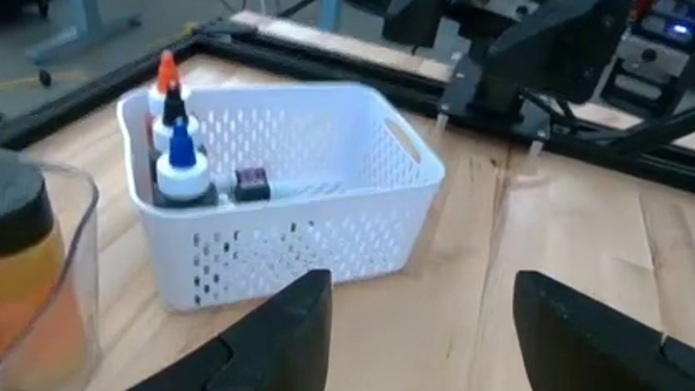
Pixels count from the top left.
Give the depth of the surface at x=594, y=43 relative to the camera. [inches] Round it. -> around 9 inches
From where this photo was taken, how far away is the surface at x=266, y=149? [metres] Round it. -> around 0.44 metres
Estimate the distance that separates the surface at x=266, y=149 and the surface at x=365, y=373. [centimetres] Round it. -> around 20 centimetres
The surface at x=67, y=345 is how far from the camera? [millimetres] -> around 277 millimetres
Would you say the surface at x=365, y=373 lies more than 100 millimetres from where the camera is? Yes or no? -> yes
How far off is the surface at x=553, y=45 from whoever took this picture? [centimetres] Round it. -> around 22 centimetres
